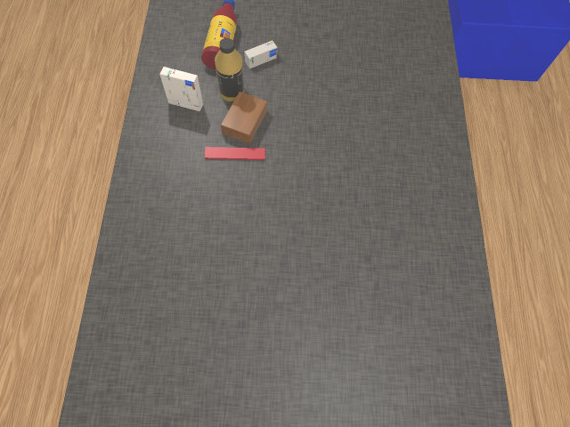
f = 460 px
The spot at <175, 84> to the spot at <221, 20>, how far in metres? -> 0.225 m
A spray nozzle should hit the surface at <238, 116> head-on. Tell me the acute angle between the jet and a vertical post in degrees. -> 0°
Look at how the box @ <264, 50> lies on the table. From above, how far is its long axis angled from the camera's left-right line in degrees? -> 29°
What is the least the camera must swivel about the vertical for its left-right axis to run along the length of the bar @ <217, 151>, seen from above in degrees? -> 0°
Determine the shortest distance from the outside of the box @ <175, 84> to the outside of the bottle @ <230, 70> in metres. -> 0.046 m
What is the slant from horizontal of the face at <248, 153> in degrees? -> 1°
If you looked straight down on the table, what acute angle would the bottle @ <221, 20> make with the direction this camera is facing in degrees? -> 4°
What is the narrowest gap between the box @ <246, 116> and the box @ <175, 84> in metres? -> 0.072 m
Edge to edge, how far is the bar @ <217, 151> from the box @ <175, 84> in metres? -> 0.100 m
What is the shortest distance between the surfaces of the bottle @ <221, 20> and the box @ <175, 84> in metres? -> 0.101 m
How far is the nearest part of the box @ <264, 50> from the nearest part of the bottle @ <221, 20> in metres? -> 0.035 m
